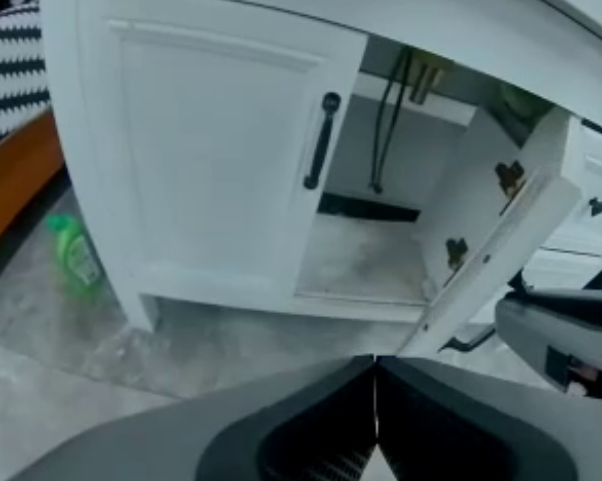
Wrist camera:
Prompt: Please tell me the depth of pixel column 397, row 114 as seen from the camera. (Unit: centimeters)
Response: About 68.3 centimeters from the camera.

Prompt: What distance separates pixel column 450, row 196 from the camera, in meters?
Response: Its depth is about 0.578 meters.

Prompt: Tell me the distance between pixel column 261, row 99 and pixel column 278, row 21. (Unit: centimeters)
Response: roughly 8.1 centimeters

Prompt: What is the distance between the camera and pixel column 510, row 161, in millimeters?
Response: That's 394 millimeters.

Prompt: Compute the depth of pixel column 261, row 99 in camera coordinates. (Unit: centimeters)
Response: 30.3 centimeters, roughly.

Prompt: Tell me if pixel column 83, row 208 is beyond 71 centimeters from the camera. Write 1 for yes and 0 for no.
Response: 0

